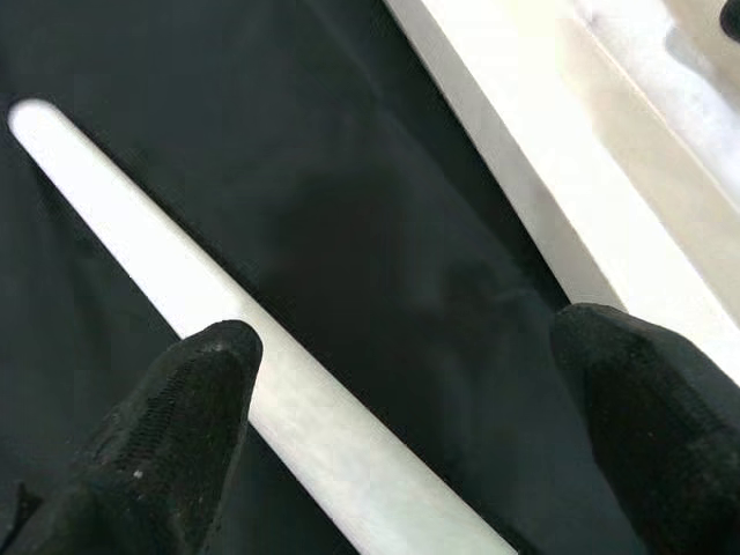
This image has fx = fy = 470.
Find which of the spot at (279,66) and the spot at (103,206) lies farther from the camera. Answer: The spot at (279,66)
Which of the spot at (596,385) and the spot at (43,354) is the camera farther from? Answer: The spot at (43,354)
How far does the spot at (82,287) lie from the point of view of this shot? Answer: Around 24.2 cm
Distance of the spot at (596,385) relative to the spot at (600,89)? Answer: Around 16.6 cm
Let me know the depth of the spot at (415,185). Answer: Around 23.1 cm
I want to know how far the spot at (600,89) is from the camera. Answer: Around 20.0 cm
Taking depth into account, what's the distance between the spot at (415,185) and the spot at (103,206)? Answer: Around 15.3 cm
